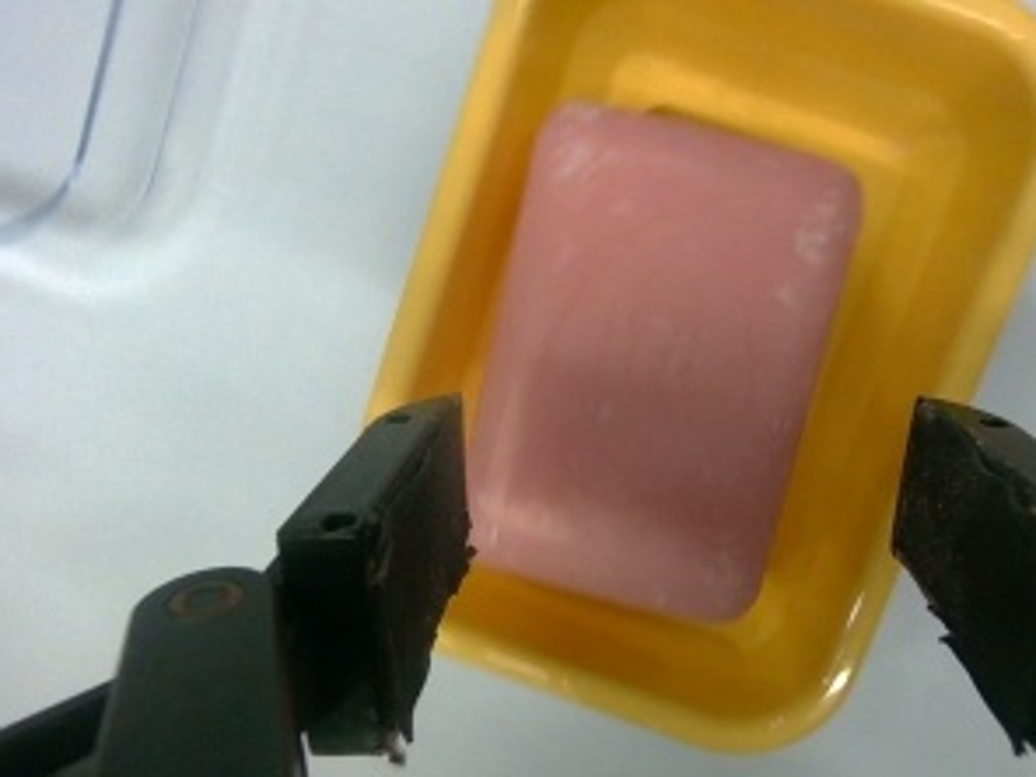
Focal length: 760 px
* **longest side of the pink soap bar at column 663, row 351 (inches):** 3.0
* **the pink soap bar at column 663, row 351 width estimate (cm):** 5.0
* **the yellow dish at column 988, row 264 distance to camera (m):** 0.117
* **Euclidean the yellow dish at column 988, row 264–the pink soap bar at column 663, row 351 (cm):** 5.3
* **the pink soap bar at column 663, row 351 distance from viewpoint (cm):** 11.6
